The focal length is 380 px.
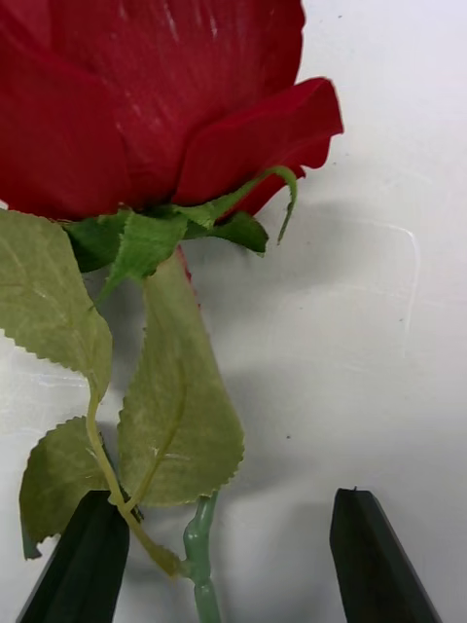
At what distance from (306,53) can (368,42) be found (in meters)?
0.02

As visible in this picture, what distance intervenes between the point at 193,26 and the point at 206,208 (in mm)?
32

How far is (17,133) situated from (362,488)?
0.12m

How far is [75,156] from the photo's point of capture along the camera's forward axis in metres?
0.07

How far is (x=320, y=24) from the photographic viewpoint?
13.4 centimetres

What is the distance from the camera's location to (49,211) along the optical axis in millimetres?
83

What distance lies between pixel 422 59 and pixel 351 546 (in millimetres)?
159

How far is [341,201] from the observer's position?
0.12 metres

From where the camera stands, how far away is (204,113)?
0.236 ft

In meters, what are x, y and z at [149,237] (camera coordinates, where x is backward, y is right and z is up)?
(-0.069, -0.015, 0.014)

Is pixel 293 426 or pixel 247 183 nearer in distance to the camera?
pixel 247 183

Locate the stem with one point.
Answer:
(199, 544)

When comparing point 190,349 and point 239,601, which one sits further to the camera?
point 239,601

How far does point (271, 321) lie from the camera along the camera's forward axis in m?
0.12

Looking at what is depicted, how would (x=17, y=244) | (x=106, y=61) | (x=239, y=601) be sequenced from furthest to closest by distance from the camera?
(x=239, y=601) > (x=17, y=244) > (x=106, y=61)

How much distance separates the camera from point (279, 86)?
8.8 centimetres

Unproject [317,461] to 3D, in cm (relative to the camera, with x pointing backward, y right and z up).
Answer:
(-11.2, 2.5, -4.4)

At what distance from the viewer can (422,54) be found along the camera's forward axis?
0.13 m

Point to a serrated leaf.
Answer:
(179, 409)
